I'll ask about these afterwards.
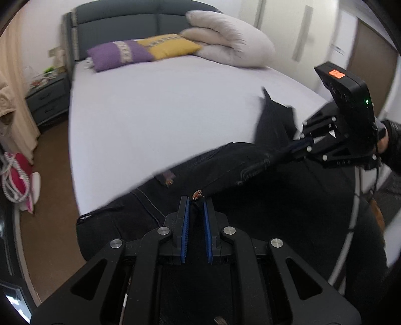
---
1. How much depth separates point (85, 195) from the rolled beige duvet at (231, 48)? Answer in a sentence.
Taking point (85, 195) as the reference, the rolled beige duvet at (231, 48) is farther away by 632 millimetres.
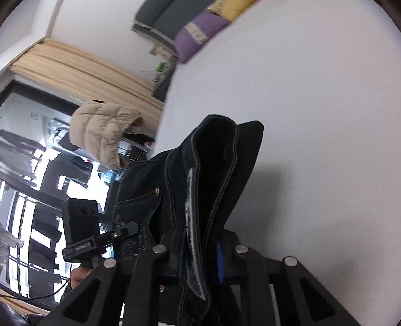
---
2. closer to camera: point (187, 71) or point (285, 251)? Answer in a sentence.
Of the two, point (187, 71) and point (285, 251), the one nearest the camera is point (285, 251).
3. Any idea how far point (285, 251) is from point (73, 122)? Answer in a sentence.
Going straight from point (285, 251) to point (73, 122) covers 1541 millimetres.
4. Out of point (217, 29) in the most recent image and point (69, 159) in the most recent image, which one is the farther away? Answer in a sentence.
For point (217, 29) in the most recent image versus point (69, 159) in the most recent image, the deeper object is point (69, 159) in the most recent image.
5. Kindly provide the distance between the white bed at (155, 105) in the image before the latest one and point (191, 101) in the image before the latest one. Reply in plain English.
Straight-line distance, the white bed at (155, 105) in the image before the latest one to point (191, 101) in the image before the latest one: 123 millimetres.
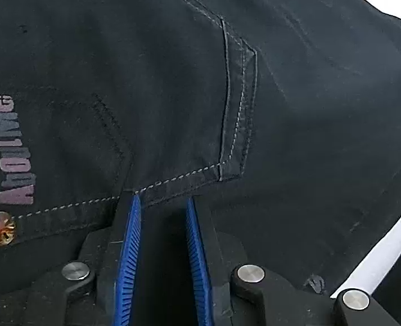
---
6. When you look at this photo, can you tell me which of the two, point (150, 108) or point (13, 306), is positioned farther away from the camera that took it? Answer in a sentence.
Seen from the camera, of point (150, 108) and point (13, 306) the further one is point (150, 108).
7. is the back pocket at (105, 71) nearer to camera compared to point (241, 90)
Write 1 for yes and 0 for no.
1
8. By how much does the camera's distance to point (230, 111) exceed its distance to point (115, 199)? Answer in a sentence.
In this image, point (230, 111) is behind point (115, 199) by roughly 36 millimetres.
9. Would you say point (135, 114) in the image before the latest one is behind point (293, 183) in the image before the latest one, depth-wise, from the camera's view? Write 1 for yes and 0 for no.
1
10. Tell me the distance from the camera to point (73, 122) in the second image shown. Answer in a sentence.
Point (73, 122) in the second image shown sits 1059 millimetres from the camera.
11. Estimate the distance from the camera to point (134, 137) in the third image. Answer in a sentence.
From where the picture was taken, point (134, 137) in the third image is about 124 millimetres away.
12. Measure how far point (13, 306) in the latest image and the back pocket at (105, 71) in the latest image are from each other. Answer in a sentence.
The vector from point (13, 306) in the latest image to the back pocket at (105, 71) in the latest image has a length of 88 millimetres.
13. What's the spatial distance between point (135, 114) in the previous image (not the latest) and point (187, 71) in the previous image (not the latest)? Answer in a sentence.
Point (135, 114) in the previous image (not the latest) and point (187, 71) in the previous image (not the latest) are 724 millimetres apart.
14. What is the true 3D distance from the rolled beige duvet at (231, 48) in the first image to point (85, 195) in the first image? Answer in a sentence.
Going straight from the rolled beige duvet at (231, 48) in the first image to point (85, 195) in the first image covers 1166 millimetres.
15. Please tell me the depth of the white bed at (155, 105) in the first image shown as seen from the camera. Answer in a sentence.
The white bed at (155, 105) in the first image shown sits 451 millimetres from the camera.
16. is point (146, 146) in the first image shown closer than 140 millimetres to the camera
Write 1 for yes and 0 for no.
0
